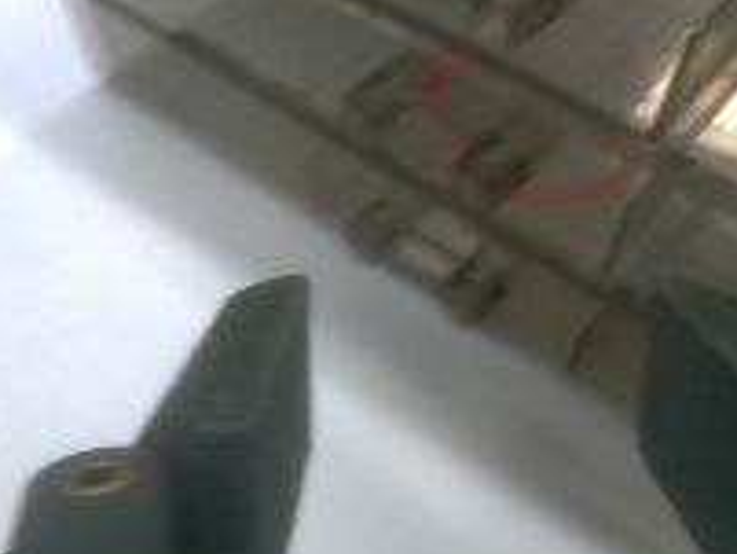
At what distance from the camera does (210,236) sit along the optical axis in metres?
0.196

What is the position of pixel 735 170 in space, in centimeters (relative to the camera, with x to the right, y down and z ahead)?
(5.1, -1.5, 10.7)

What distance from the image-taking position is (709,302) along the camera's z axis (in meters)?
0.088

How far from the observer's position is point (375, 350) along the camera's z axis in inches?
6.95

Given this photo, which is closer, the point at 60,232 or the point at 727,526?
the point at 727,526

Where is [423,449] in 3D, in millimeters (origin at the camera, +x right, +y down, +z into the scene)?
(12, 35, 163)

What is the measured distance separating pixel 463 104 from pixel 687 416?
0.071m

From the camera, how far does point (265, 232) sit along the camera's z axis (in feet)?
0.643

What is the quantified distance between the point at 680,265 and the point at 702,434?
49mm

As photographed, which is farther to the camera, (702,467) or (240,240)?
(240,240)

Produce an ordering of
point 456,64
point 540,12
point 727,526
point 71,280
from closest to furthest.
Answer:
point 727,526
point 540,12
point 456,64
point 71,280

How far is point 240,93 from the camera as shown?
187 mm

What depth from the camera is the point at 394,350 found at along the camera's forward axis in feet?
0.579

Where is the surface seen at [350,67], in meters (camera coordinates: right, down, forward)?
(-0.003, -0.040, 0.153)

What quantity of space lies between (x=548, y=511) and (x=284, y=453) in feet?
0.290

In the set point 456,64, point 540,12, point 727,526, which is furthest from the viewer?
point 456,64

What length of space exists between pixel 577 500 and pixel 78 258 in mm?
126

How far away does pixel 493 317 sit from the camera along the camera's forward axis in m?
0.175

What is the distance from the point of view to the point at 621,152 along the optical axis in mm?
119

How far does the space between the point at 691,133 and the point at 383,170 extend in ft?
0.238

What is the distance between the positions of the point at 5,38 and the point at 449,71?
0.541ft

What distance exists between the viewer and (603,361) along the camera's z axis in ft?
0.529

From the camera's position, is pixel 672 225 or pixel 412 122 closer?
pixel 672 225
